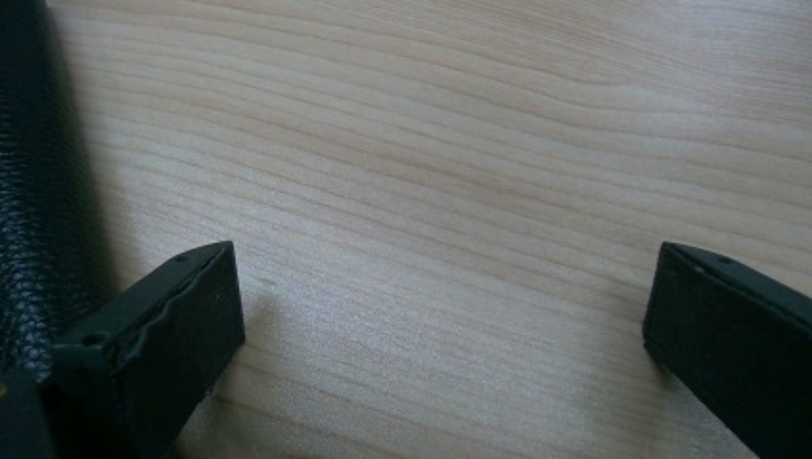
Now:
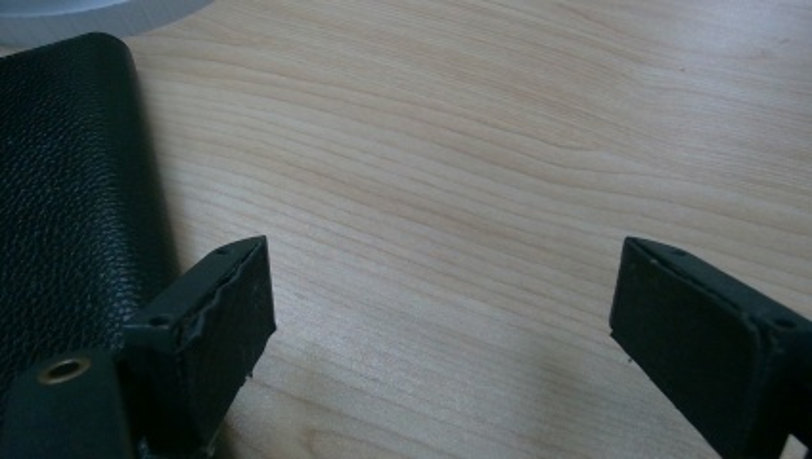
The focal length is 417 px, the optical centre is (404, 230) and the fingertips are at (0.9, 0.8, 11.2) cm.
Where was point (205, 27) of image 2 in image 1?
out of view
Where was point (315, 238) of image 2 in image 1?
[283, 207]
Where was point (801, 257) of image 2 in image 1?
out of view
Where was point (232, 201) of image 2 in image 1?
[177, 166]
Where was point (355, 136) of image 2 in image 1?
[329, 79]
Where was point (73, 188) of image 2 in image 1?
out of view
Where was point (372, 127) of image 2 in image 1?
[349, 67]
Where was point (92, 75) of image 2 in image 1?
out of view
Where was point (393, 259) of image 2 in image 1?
[384, 229]
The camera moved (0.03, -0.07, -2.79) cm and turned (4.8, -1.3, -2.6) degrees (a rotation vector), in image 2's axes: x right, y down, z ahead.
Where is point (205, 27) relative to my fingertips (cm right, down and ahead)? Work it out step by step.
Same point in image 1: out of view, so can't triangulate
Estimated depth: about 20.1 cm
Right of the camera: about -9.7 cm
Down from the camera: about -9.9 cm
From the fingertips = (right, down, depth) - fingertips = (-9.7, -9.9, 20.1) - (0.9, 0.8, 11.2) = (-10.6, -10.7, 8.9) cm
Would closing now pinch that exact spot? no
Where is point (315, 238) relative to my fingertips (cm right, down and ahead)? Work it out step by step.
Same point in image 1: (283, 207)
Lens distortion: small
Corrected for the turn = (283, 207) rotated by (-4.8, 1.3, 2.6) degrees = (294, 237)
Disparity in x = 294 - 315 = -21 px
Pixels from centre = 294 - 404 = -110 px
Depth = (focal length * move right - pixels from centre * move ahead) / disparity = (417 * 0.03 - (-110) * (-2.79)) / (-21) = (12.51 - 306.9) / (-21) = -294.39 / (-21) = 14.0 cm
Right of the camera = (x - centre x) * depth / focal length = (315 - 404) * 14.0 / 417 = -3.0 cm
Down from the camera = (y - centre y) * depth / focal length = (238 - 230) * 14.0 / 417 = 0.3 cm
From the fingertips = (right, down, depth) - fingertips = (-3.0, 0.3, 14.0) - (0.9, 0.8, 11.2) = (-3.9, -0.5, 2.8) cm
Would closing now pinch that exact spot? no
